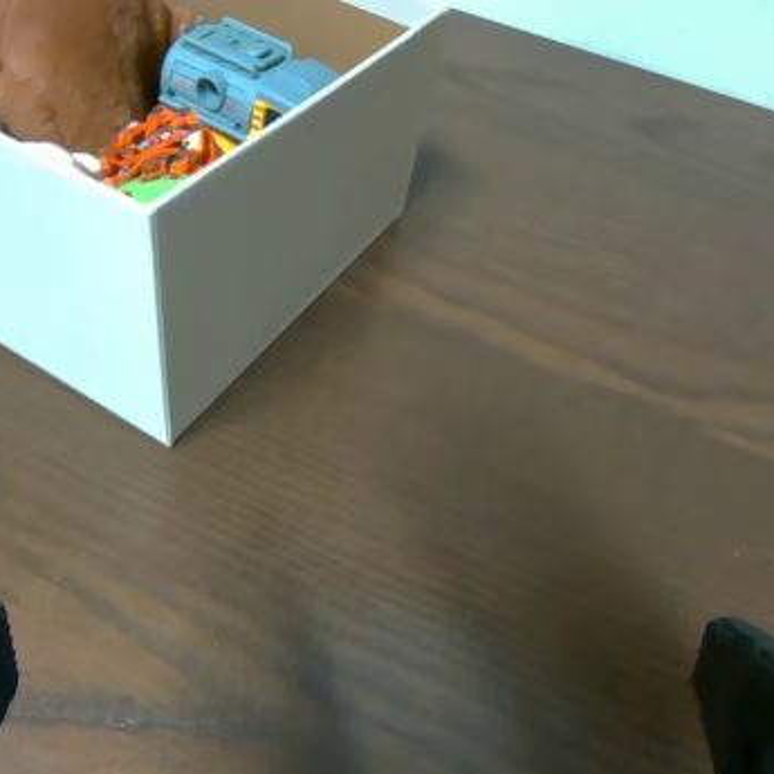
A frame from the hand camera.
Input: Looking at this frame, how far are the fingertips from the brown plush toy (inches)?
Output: 11.2
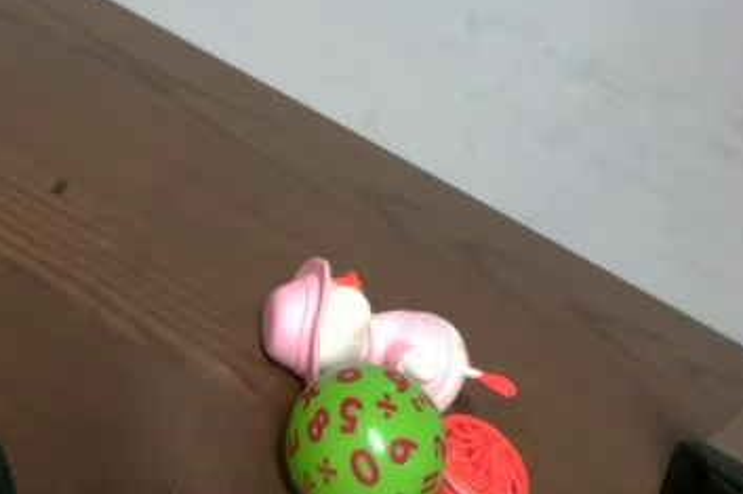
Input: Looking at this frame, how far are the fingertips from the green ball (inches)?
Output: 6.4
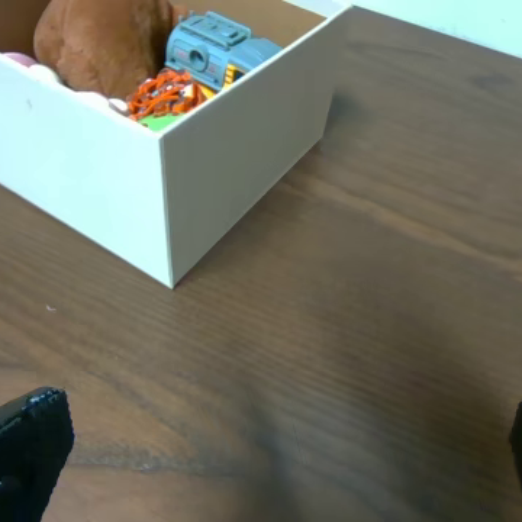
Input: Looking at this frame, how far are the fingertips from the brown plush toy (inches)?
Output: 11.2
